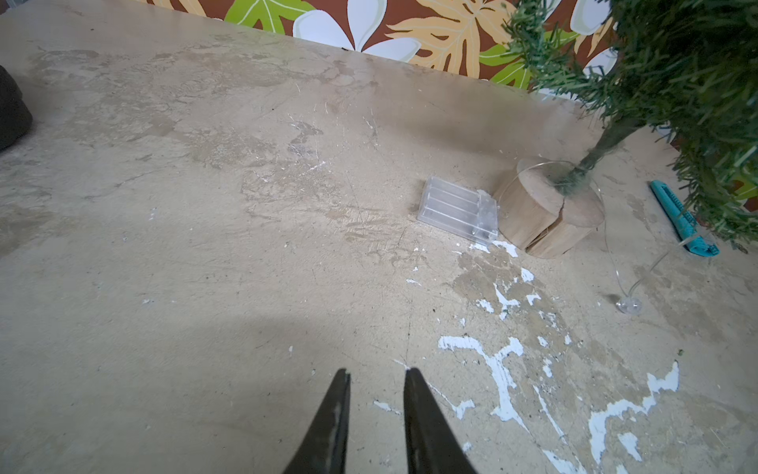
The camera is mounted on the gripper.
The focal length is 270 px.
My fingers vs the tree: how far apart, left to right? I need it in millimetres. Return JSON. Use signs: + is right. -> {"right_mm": 180}
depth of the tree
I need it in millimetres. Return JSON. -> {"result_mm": 156}
